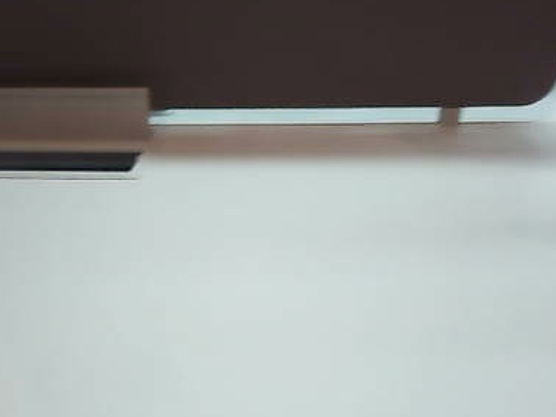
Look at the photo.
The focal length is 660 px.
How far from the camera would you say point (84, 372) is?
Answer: 36.7 cm
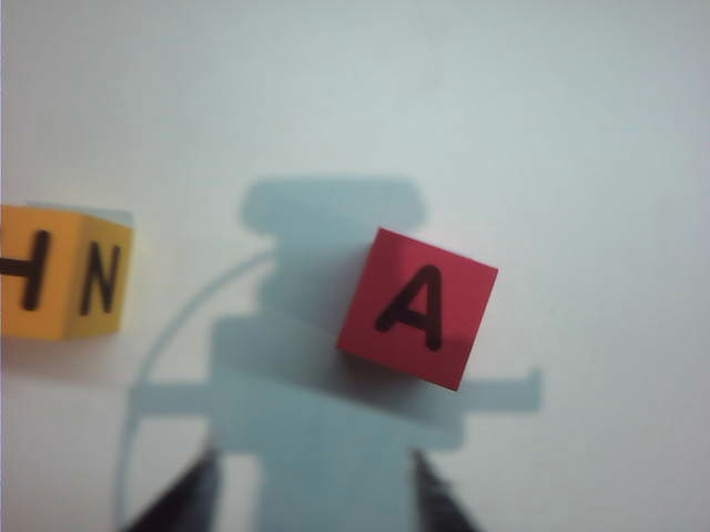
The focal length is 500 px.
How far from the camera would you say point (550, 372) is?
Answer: 24.9 cm
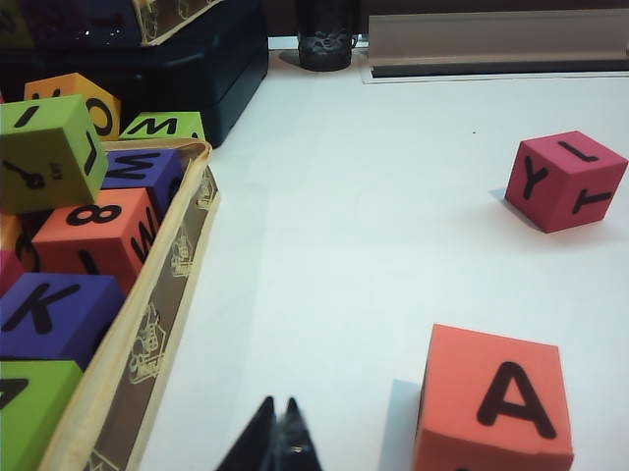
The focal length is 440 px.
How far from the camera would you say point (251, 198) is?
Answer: 37.6 cm
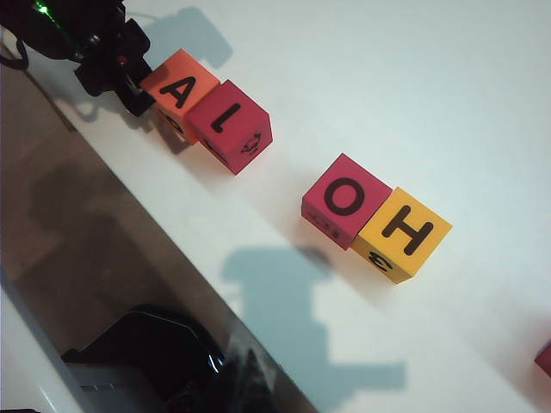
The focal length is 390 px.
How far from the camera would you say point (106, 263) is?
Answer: 108.9 cm
